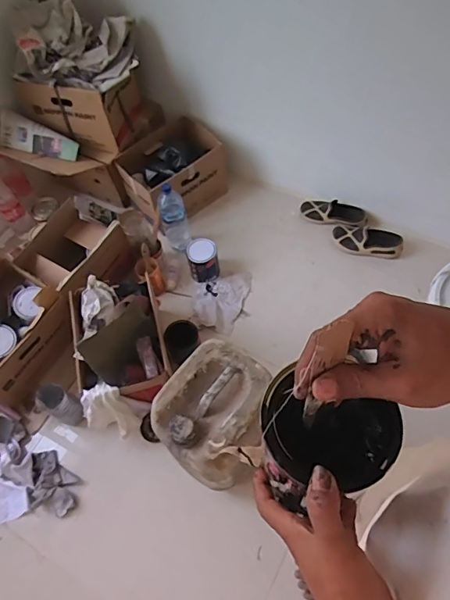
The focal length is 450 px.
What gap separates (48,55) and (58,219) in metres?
0.510

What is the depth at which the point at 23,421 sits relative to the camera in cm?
138.3

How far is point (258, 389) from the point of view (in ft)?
3.306

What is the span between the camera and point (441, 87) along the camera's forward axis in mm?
1087

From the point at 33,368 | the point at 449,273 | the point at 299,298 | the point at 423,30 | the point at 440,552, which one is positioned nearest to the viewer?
the point at 440,552

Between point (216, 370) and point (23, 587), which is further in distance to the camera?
point (23, 587)

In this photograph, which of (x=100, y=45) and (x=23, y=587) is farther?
(x=100, y=45)

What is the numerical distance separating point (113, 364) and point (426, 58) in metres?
1.047

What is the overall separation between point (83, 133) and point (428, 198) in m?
1.212

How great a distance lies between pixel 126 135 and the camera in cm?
160.3

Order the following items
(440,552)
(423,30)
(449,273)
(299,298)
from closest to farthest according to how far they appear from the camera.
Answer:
1. (440,552)
2. (423,30)
3. (449,273)
4. (299,298)

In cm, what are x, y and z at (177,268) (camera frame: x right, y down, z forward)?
(-17.4, -11.7, 165.2)

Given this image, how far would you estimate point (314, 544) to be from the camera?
0.334m

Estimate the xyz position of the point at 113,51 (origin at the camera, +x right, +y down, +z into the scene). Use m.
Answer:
(-0.365, -0.816, 1.472)

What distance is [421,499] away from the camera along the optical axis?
1.245 ft

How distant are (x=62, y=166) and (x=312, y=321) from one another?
1011 mm

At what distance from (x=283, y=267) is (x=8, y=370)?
94.2cm

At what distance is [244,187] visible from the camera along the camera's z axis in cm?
176.4

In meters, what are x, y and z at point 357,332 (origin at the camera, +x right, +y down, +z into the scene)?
(0.085, 0.021, 0.288)

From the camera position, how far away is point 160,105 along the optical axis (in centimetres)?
170.5

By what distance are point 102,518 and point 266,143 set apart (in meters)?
1.349

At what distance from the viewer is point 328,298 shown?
5.045 ft

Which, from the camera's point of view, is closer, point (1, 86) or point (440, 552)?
point (440, 552)
